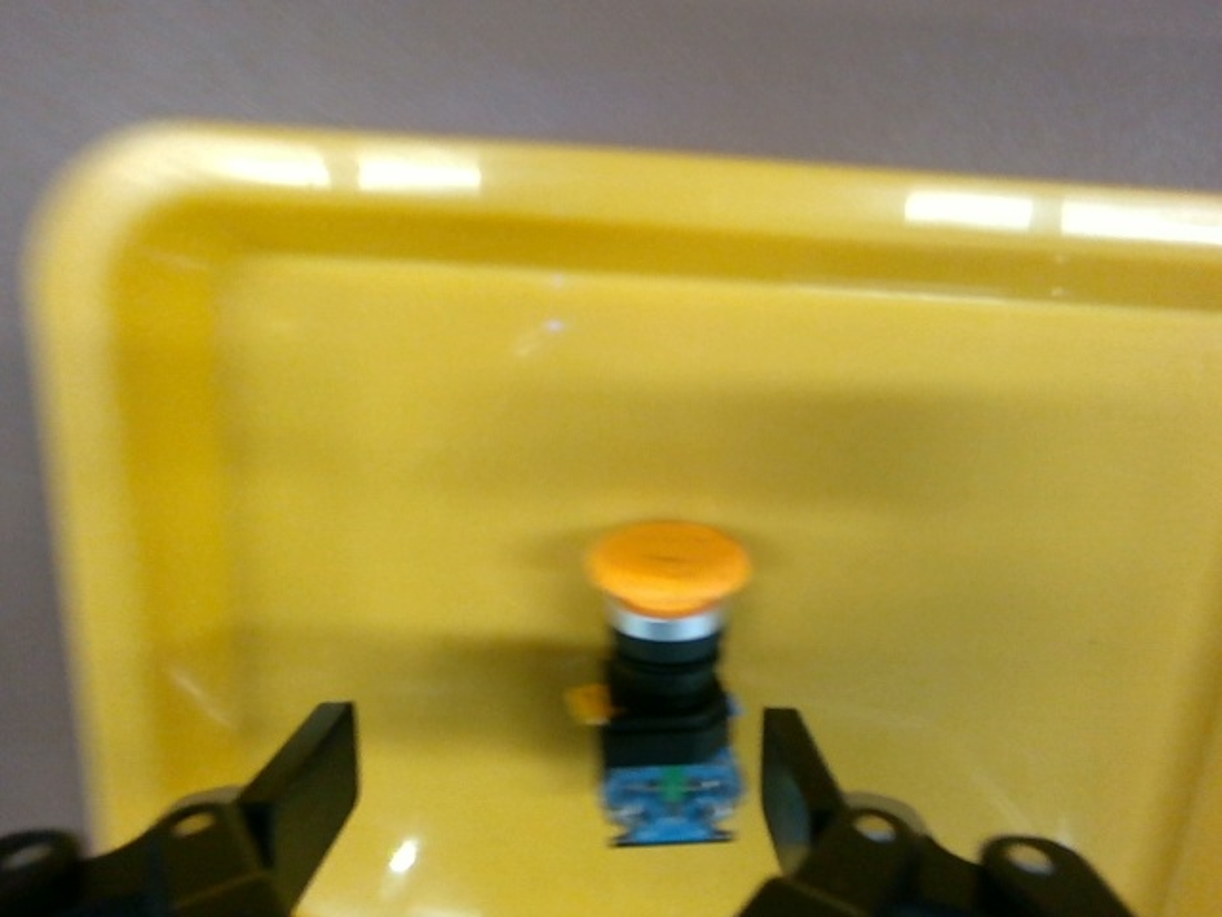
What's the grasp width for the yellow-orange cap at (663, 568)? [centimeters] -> About 3.8 centimeters.
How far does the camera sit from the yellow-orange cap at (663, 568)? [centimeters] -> About 17.6 centimeters.
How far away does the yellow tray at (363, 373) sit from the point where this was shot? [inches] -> About 7.2 inches.
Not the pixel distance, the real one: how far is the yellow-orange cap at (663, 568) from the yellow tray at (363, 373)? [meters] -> About 0.088 meters.
